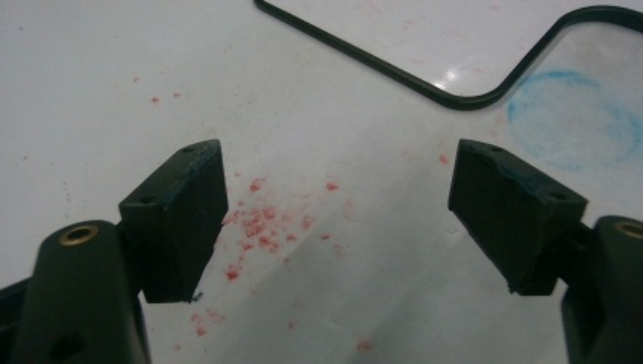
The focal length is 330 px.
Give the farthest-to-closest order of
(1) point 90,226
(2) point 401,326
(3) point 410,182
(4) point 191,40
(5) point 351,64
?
(4) point 191,40 → (5) point 351,64 → (3) point 410,182 → (2) point 401,326 → (1) point 90,226

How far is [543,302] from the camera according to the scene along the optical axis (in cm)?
10.2

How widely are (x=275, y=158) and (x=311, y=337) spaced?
0.240 ft

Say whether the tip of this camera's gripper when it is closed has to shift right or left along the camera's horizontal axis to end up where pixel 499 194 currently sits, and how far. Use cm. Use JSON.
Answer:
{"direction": "right", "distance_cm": 4.1}

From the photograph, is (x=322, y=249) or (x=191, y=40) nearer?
(x=322, y=249)

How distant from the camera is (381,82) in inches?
6.04

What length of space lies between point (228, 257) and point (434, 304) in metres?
0.076

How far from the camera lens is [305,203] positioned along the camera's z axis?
0.432 ft

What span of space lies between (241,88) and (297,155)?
0.053 m

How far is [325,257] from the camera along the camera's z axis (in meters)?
0.120

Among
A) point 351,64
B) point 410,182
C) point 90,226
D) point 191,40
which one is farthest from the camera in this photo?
point 191,40

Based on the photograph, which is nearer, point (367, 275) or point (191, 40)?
point (367, 275)

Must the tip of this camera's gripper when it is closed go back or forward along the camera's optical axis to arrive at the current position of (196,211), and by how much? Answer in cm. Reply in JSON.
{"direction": "back", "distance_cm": 2.2}

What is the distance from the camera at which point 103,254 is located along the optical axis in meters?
0.065

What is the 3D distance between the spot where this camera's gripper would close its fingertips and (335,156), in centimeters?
3.2

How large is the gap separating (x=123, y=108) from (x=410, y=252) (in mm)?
163

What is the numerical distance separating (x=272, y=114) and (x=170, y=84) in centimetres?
6.6

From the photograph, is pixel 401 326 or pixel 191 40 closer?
pixel 401 326

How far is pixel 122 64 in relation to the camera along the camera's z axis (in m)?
0.194

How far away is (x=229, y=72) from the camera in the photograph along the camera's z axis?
174mm

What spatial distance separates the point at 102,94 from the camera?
18.3cm

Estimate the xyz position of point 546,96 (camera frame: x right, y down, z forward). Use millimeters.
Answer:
(94, -36, 136)

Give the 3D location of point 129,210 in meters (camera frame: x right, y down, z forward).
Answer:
(-0.041, 0.006, 0.071)

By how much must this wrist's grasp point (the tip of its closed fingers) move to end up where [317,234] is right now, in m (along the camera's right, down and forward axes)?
(-0.006, 0.024, 0.017)

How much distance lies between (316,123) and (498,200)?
0.086 metres

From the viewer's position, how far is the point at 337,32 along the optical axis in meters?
0.172

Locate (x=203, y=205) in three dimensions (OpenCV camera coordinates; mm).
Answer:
(-32, 6, 90)
